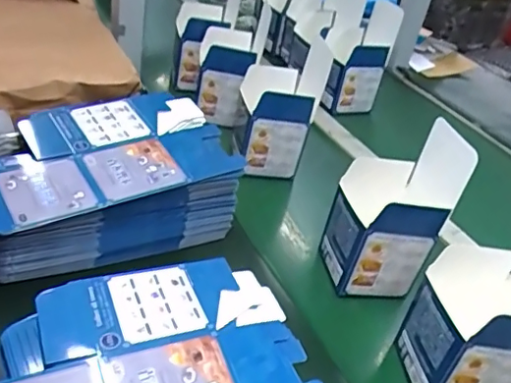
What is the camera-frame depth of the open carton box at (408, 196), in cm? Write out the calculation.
Edge pixels: (442, 117), (341, 295)
Actual size across the view ≈ 21.4 cm
Size in the image = √((442 - 341)² + (295 - 117)²) = 205 px
Focal length ≈ 550 px
Depth = focal length · actual size / size in the image = 550 · 21.4 / 205 = 57.4 cm
